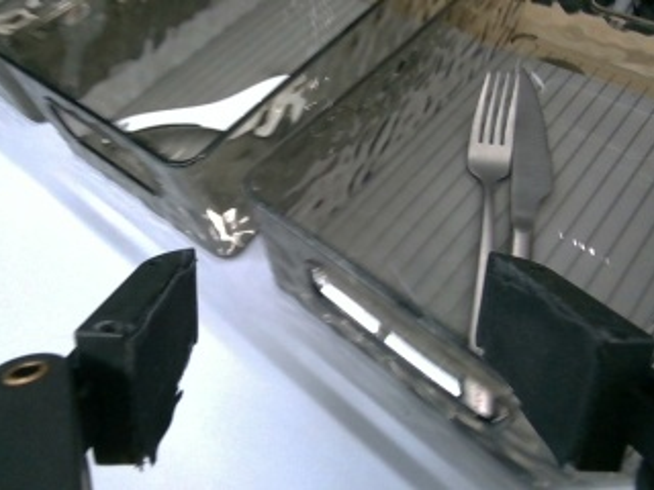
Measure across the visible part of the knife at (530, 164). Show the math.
Real size ≈ 2.0 cm
Opposite edges: (514, 164), (550, 164)
Size in pixels = 550 - 514 = 36 px
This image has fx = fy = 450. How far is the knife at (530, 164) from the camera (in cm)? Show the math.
Depth = focal length * real size / size in pixels = 450 * 2.0 / 36 = 25.0 cm
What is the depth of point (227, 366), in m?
0.208
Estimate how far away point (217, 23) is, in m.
0.351
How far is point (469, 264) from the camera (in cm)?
22.1
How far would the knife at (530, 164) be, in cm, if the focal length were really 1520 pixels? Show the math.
Depth = focal length * real size / size in pixels = 1520 * 2.0 / 36 = 84.4 cm
